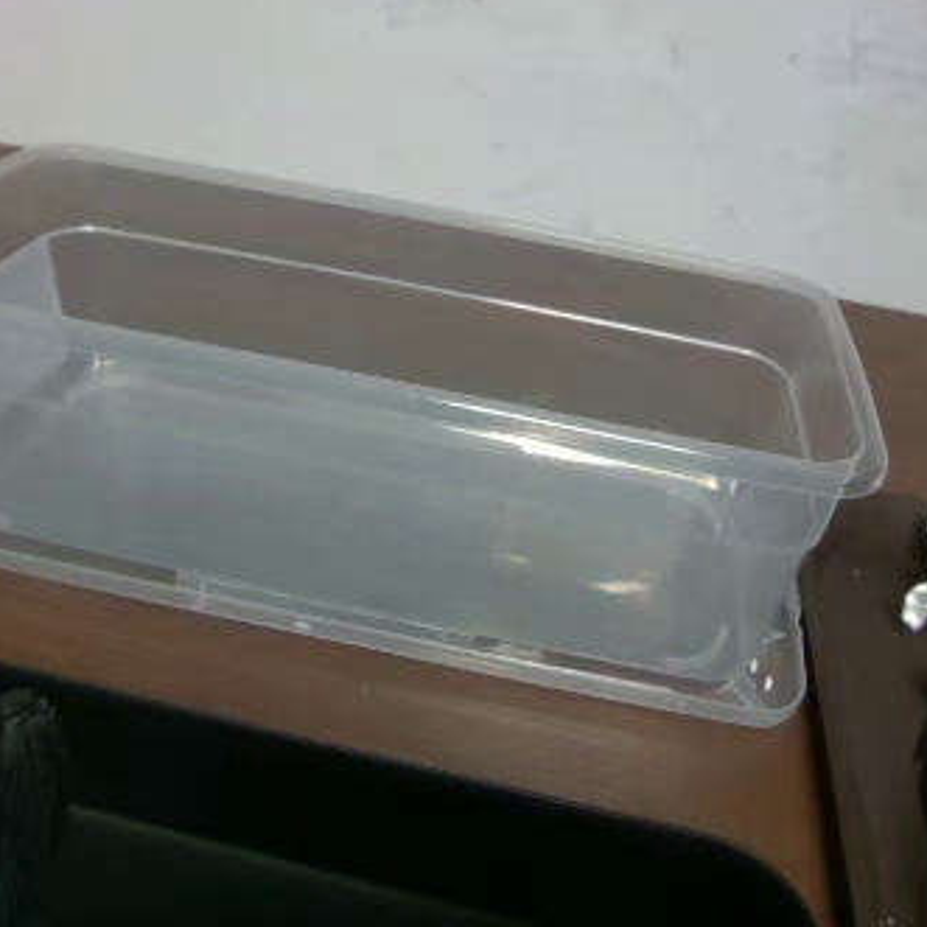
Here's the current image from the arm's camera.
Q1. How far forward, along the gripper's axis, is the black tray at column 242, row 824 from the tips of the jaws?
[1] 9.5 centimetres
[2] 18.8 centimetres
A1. 1

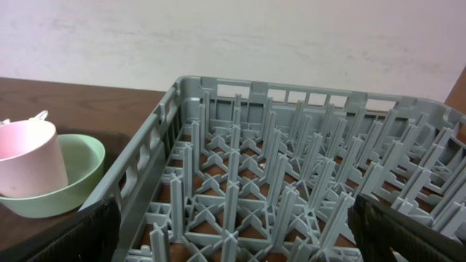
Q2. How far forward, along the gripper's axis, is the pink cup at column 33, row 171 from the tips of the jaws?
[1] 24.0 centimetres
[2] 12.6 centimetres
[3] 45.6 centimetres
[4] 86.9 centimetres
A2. 2

